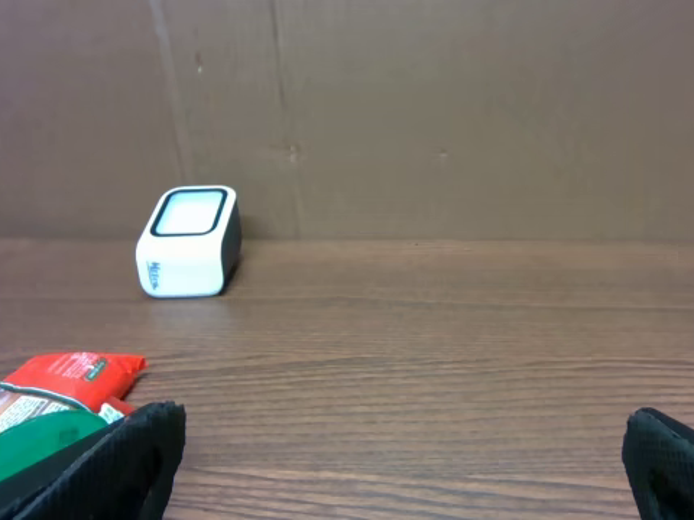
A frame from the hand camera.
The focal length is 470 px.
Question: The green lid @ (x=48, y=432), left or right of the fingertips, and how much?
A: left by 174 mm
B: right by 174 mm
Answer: A: left by 174 mm

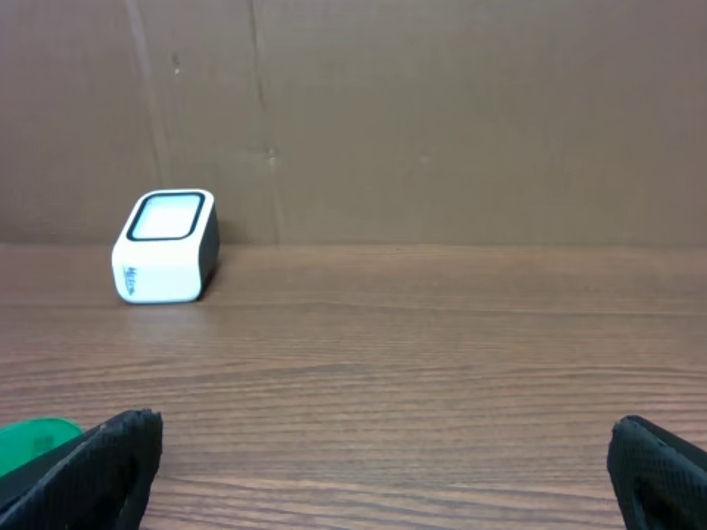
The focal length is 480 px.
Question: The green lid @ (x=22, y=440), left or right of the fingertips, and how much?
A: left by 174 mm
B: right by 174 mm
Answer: A: left by 174 mm

